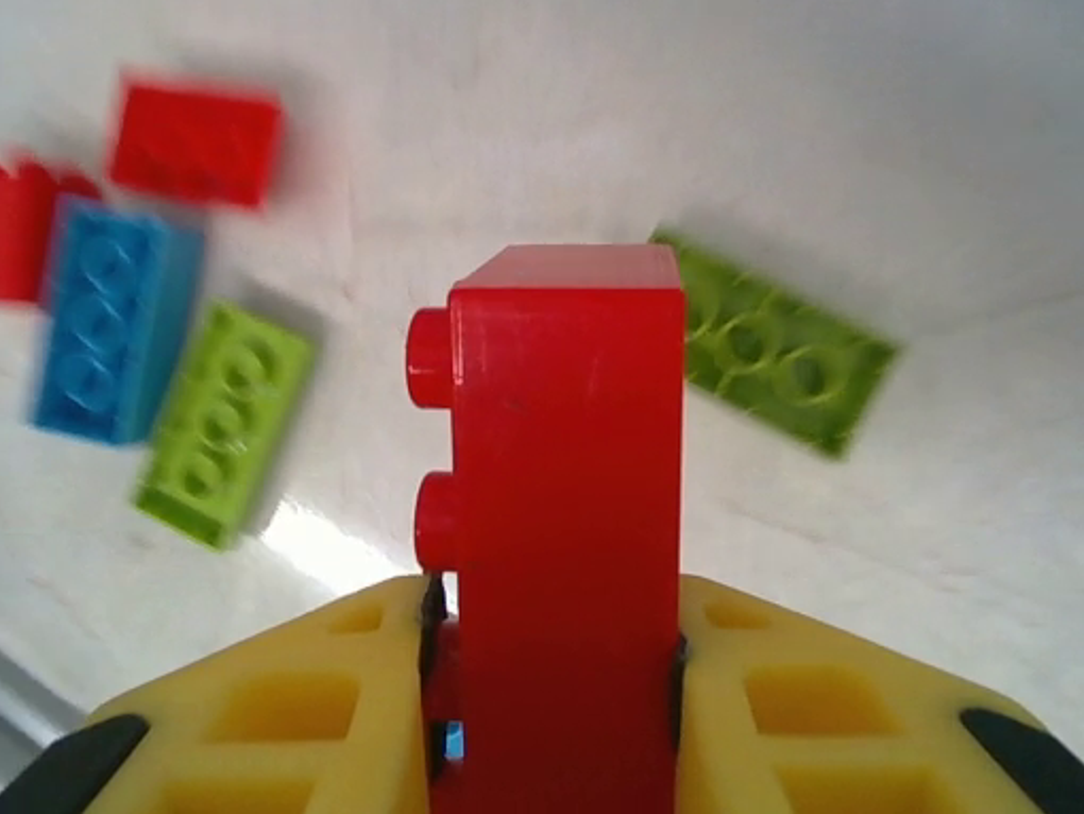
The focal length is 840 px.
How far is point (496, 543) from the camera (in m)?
0.076
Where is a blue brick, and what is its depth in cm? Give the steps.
Position in the image: (126, 268)
Edge pixels: (93, 438), (133, 214)
Apparent size = sqrt((133 - 93)^2 + (438 - 214)^2) = 228 px
Physical size ≈ 6.3 cm
Depth = focal length * physical size / apparent size = 840 * 6.3 / 228 = 23.2 cm
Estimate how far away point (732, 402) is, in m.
0.199
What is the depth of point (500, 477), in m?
0.075
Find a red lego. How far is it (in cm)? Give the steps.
Position in the image: (551, 353)
Edge pixels: (415, 531), (676, 531)
Apparent size = 676 - 415 = 261 px
Physical size ≈ 2.4 cm
Depth = focal length * physical size / apparent size = 840 * 2.4 / 261 = 7.7 cm
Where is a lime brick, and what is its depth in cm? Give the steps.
Position in the image: (239, 381)
Edge pixels: (177, 527), (265, 322)
Apparent size = sqrt((265 - 177)^2 + (527 - 322)^2) = 223 px
Physical size ≈ 6.2 cm
Depth = focal length * physical size / apparent size = 840 * 6.2 / 223 = 23.4 cm
